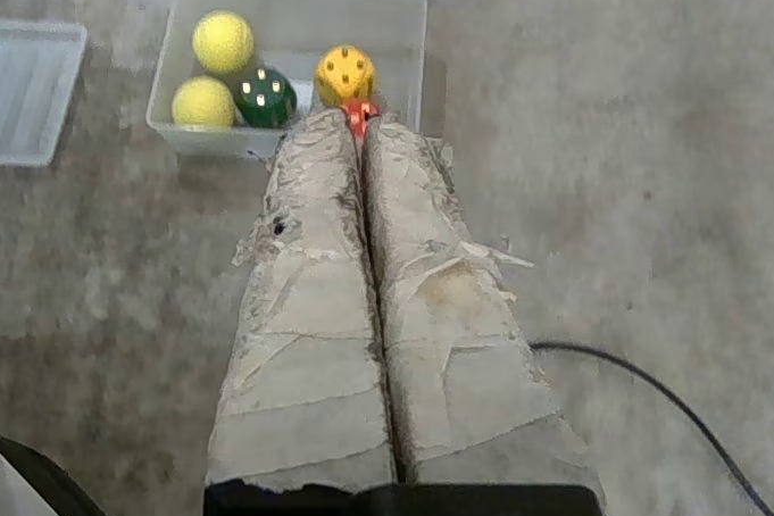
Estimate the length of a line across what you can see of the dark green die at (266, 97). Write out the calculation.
Actual size ≈ 5.7 cm
Edges: (240, 111), (291, 86)
Size in pixels = √((291 − 240)² + (111 − 86)²) = 57 px
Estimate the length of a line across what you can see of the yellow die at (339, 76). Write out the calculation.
Actual size ≈ 5.9 cm
Edges: (316, 76), (374, 76)
Size in pixels = 374 − 316 = 58 px
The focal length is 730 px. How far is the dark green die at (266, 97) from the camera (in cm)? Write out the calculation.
Depth = focal length × actual size ÷ size in pixels = 730 × 5.7 ÷ 57 = 73.0 cm
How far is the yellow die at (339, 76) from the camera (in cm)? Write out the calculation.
Depth = focal length × actual size ÷ size in pixels = 730 × 5.9 ÷ 58 = 74.3 cm
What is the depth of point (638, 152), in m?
0.735
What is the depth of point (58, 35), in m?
0.850
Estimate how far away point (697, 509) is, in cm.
59.8
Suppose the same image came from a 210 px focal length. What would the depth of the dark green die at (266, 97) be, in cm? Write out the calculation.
Depth = focal length × actual size ÷ size in pixels = 210 × 5.7 ÷ 57 = 21.0 cm
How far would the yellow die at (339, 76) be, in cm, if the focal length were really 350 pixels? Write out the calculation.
Depth = focal length × actual size ÷ size in pixels = 350 × 5.9 ÷ 58 = 35.6 cm
